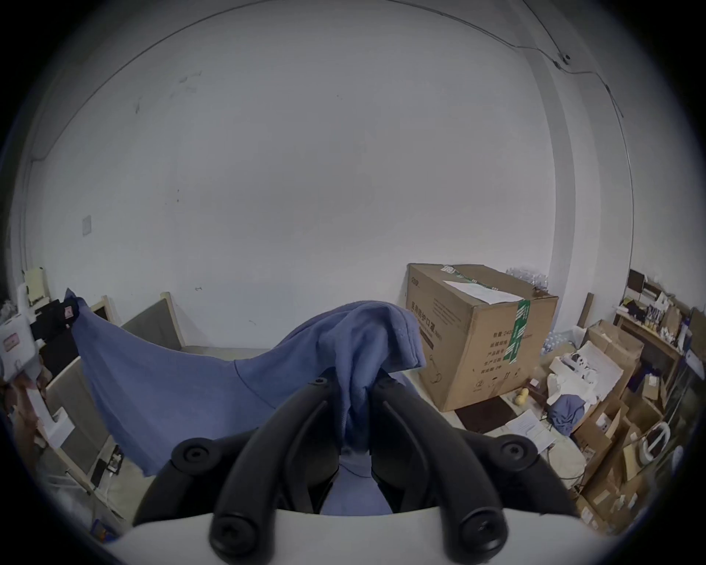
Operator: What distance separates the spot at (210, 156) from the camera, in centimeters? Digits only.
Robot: 85.2
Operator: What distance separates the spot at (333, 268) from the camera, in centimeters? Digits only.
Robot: 110.0
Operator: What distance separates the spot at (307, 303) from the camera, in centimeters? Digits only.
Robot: 114.0
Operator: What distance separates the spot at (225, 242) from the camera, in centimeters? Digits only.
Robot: 100.0
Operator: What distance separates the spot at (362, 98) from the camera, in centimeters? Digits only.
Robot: 84.2
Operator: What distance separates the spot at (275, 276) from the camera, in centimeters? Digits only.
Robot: 108.2
